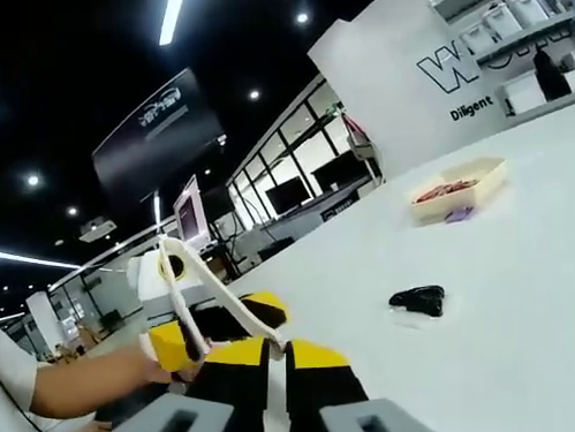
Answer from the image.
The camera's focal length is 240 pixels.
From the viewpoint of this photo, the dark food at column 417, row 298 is 6.4 in away.
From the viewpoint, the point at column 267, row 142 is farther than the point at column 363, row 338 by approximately 179.9 in.
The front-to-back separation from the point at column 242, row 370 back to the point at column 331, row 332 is 5.1 in.
